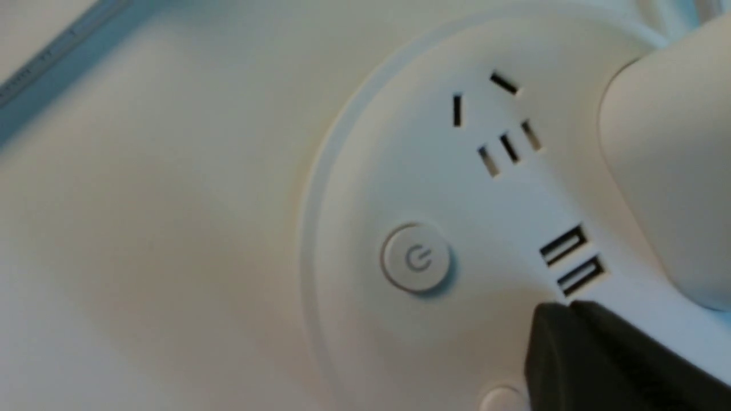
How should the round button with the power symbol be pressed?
Gently, straight down
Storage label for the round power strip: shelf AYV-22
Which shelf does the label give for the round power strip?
The label gives shelf AYV-22.
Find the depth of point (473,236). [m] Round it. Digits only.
0.12
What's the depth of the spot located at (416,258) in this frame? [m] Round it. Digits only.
0.11
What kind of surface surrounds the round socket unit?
It is surrounded by a smooth, plain, pale surface.
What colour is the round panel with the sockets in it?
White
